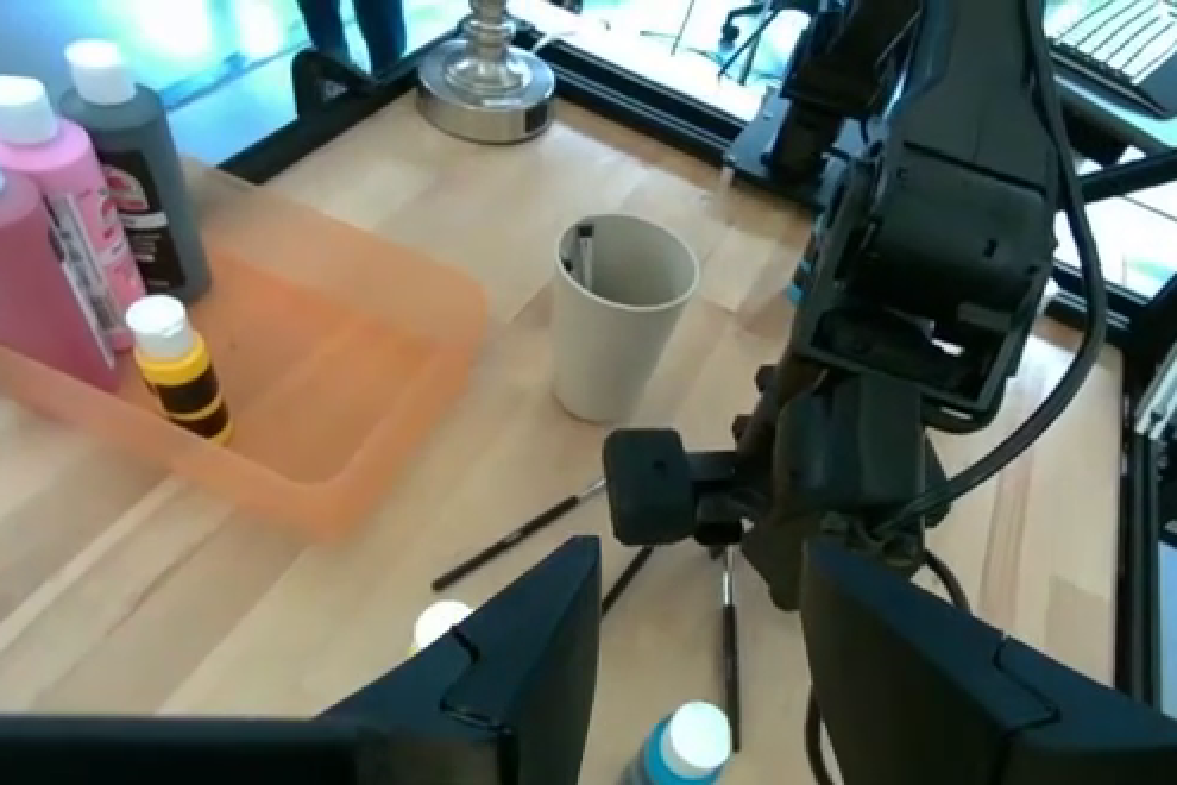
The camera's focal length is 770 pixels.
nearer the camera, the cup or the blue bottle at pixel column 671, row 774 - The blue bottle
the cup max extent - 128 mm
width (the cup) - 72 mm
